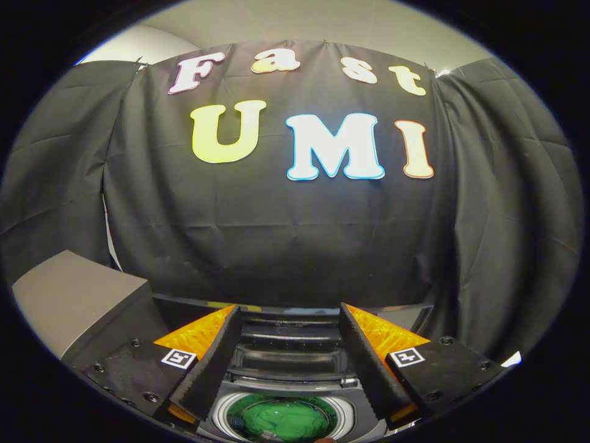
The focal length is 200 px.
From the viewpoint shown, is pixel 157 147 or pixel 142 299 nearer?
pixel 142 299

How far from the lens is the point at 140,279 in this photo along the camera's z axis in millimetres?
240

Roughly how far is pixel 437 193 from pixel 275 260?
0.759 metres

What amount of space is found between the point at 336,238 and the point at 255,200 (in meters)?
0.352

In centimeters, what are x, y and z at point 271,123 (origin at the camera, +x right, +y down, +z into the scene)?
(-9.2, -45.3, 72.3)

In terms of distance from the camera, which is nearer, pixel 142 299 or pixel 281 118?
pixel 142 299

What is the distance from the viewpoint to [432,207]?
0.711 m

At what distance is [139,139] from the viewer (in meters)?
0.659

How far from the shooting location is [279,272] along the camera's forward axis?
2.621 feet

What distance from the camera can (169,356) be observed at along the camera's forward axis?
0.056 m

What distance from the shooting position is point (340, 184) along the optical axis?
2.379 ft

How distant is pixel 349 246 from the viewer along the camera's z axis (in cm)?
76.0

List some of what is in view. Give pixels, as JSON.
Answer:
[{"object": "lid", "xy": [288, 350]}, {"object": "washing machine", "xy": [288, 393]}]

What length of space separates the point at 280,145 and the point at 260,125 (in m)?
0.140

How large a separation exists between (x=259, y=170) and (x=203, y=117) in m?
0.403

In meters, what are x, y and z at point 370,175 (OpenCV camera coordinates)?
(0.282, -0.199, 0.704)

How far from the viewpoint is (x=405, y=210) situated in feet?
2.377
